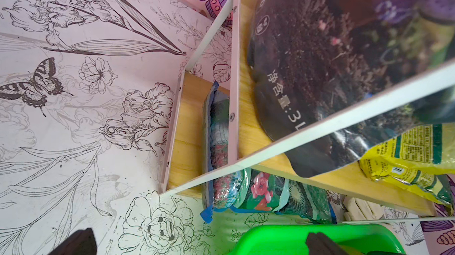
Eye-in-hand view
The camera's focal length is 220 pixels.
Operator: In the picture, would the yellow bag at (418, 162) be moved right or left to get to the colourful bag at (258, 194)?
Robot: left
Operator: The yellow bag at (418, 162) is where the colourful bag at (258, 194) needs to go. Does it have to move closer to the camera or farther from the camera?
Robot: closer
